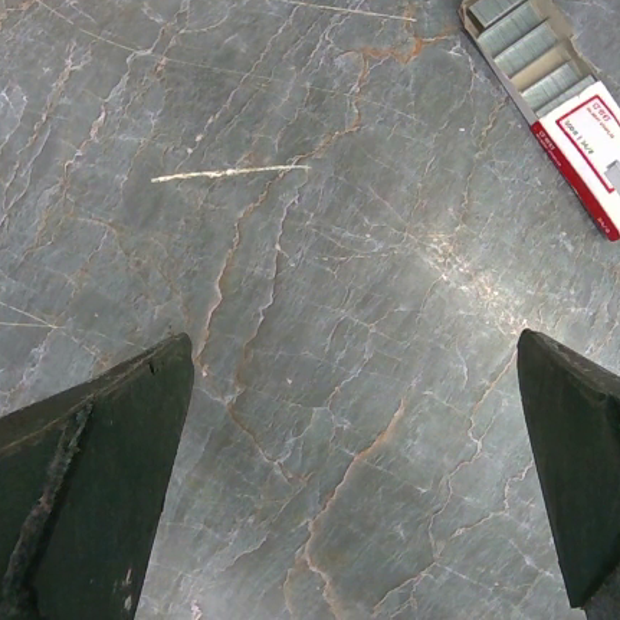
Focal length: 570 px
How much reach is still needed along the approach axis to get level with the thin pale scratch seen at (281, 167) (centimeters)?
About 12 centimeters
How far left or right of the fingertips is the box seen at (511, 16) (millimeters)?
77 millimeters to the right
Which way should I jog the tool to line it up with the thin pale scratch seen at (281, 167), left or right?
Left
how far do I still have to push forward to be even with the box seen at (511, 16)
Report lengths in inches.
About 8 inches
